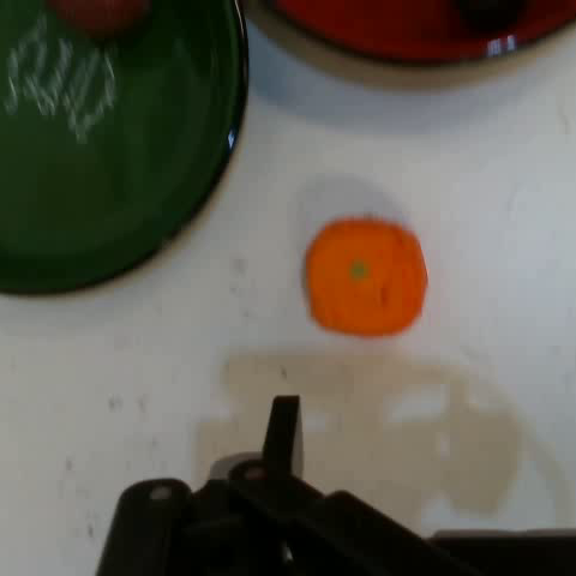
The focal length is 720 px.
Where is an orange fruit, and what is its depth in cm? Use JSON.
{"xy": [366, 269], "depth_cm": 34.4}
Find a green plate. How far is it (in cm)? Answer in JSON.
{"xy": [87, 149], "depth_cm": 39.1}
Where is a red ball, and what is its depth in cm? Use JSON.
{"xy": [102, 18], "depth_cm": 36.2}
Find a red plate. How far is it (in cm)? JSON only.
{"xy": [399, 30], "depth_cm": 36.5}
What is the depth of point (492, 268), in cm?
37.0
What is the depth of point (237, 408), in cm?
38.5
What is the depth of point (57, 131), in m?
0.393
